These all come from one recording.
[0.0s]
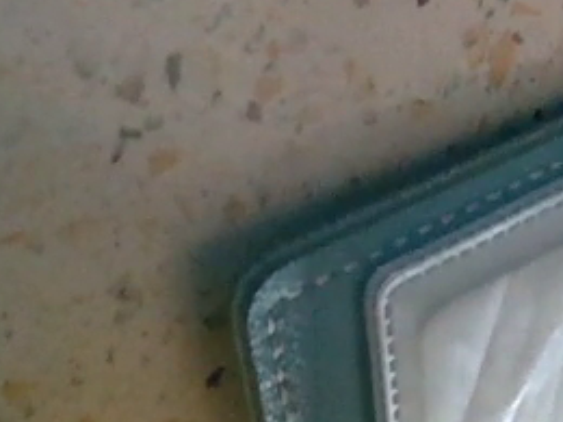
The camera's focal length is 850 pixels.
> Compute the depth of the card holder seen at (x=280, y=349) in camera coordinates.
78 mm.
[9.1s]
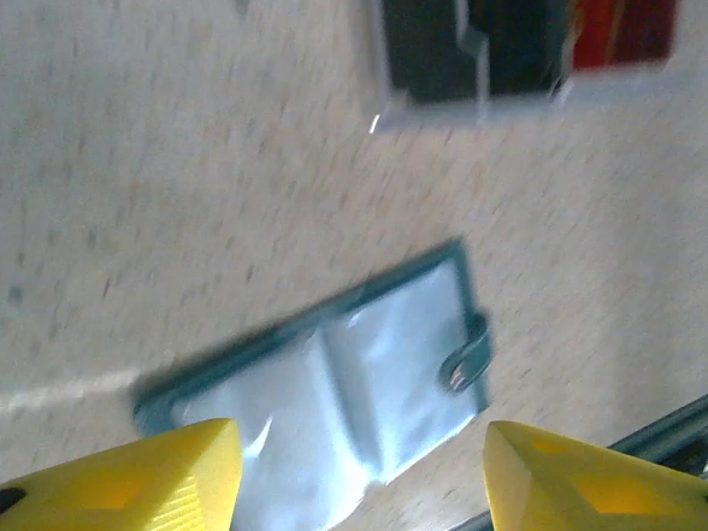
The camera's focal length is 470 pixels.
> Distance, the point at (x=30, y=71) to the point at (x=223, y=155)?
58 mm.
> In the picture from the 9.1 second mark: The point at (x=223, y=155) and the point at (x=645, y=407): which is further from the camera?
The point at (x=645, y=407).
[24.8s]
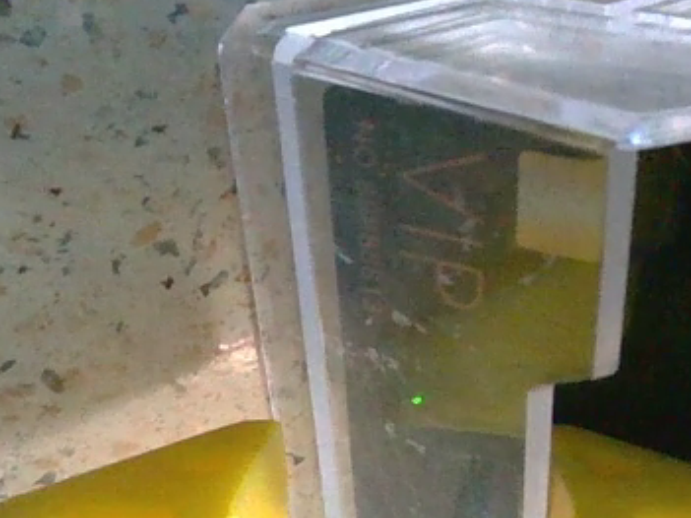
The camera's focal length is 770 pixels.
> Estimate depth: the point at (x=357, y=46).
79 mm.
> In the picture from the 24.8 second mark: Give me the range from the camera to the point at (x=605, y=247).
71 mm.
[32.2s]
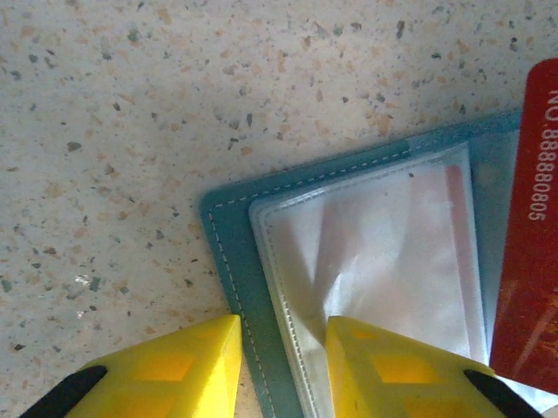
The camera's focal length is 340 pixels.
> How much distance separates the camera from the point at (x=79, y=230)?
84 mm.
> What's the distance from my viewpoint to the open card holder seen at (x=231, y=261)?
92 mm.
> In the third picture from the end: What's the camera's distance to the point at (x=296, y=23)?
162 mm.
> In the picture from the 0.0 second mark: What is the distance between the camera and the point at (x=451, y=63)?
86 mm.
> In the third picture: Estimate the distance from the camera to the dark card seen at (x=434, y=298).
90 mm.
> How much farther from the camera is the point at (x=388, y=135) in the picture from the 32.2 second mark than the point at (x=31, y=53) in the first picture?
28 mm.
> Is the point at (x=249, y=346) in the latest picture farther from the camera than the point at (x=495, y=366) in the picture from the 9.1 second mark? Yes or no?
No.
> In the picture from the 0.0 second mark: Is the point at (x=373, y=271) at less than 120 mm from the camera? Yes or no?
Yes.
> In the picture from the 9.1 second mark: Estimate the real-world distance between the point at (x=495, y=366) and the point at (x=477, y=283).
58 mm.
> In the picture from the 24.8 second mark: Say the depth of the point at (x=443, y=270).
87 mm.
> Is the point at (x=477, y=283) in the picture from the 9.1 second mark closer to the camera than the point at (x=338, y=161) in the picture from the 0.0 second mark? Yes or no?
No.
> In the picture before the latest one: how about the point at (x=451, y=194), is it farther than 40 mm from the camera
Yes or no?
Yes.
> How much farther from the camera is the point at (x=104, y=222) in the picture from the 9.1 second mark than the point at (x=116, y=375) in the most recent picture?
88 mm.
